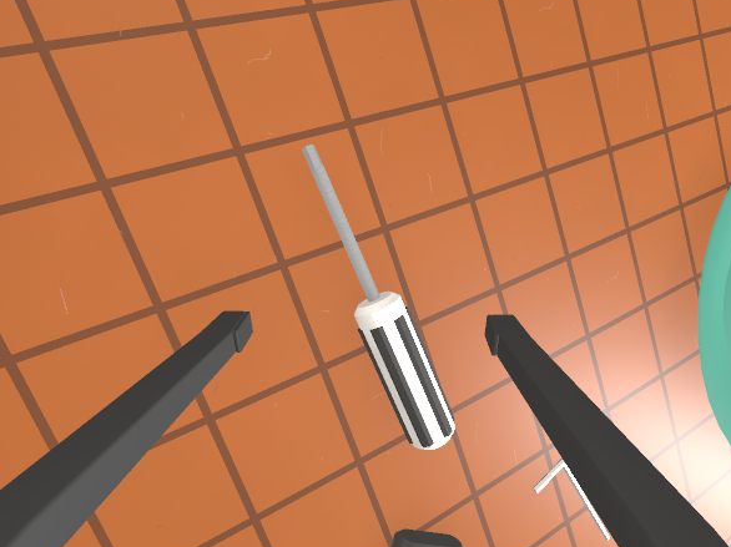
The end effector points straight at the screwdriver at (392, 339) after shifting 0.9 centimetres to the right and 1.6 centimetres down.
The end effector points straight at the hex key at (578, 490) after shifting 12.3 centimetres to the right and 14.0 centimetres down.
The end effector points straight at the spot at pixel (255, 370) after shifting 5.3 centimetres to the left and 3.0 centimetres down.
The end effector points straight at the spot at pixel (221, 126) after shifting 6.4 centimetres to the left and 7.0 centimetres up.
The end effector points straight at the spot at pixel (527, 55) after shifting 8.4 centimetres to the right and 10.3 centimetres up.
